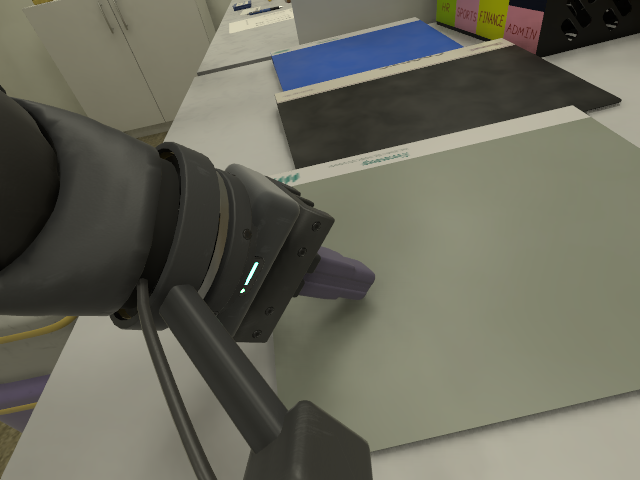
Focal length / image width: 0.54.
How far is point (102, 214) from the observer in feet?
0.330

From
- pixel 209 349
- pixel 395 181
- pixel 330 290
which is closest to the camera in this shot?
pixel 209 349

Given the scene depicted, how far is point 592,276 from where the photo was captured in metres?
0.214

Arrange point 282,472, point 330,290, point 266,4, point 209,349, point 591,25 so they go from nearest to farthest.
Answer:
point 282,472 < point 209,349 < point 330,290 < point 591,25 < point 266,4

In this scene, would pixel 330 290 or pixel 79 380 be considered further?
pixel 79 380

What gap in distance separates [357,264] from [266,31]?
104.6 centimetres

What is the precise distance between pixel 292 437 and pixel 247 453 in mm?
125

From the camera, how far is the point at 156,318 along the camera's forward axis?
114 millimetres

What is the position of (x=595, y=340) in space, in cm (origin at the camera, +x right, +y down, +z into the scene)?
(14.6, 5.3, 18.8)

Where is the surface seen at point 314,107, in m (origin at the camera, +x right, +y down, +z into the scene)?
(-0.007, -0.177, 0.474)

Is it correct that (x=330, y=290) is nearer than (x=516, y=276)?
Yes

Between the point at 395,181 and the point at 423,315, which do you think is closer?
the point at 423,315

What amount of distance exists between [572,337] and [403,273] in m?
0.098

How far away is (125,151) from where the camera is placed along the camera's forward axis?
109 millimetres

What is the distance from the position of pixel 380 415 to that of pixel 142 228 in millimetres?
145

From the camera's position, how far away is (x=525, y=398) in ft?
0.573

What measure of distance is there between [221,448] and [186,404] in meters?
0.037

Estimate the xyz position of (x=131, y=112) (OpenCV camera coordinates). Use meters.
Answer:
(-1.356, -0.917, 2.552)

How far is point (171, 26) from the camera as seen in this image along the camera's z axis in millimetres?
2256

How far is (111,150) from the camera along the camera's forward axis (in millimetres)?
107

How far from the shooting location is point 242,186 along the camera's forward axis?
136 mm

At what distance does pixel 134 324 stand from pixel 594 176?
0.322 metres

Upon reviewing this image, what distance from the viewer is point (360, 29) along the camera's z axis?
2.553 feet
